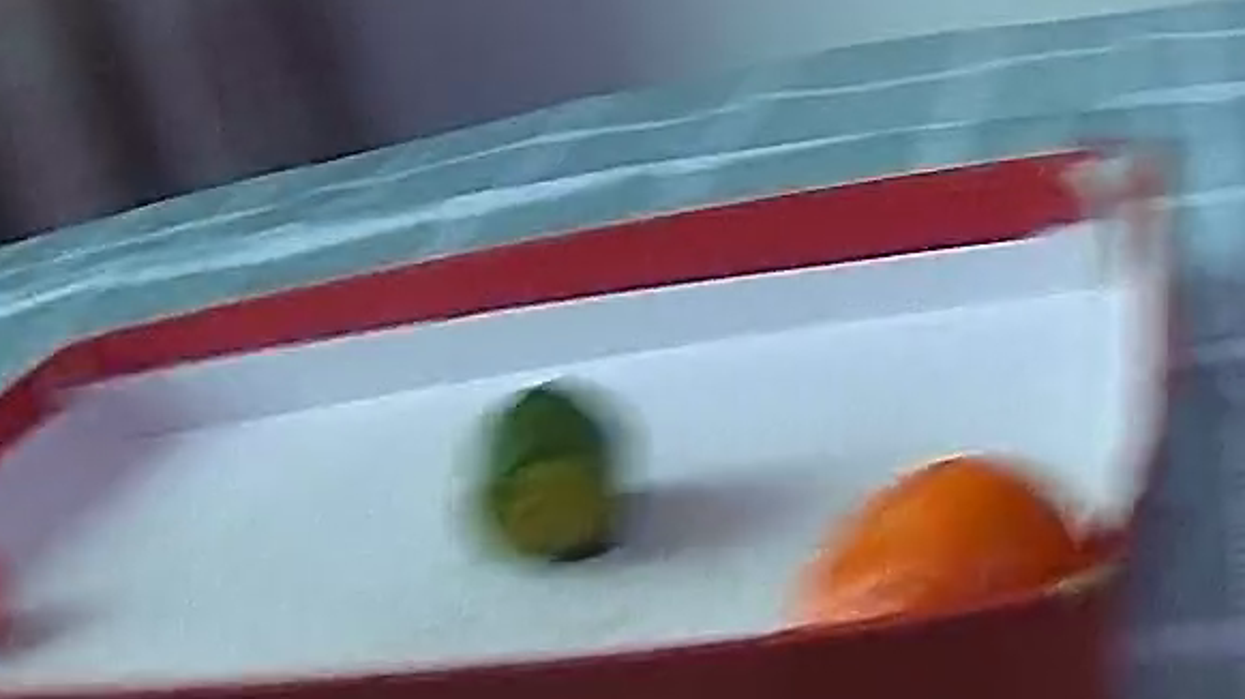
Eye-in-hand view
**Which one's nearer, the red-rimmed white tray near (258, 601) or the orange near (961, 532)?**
orange

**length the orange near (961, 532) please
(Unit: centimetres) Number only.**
3.8

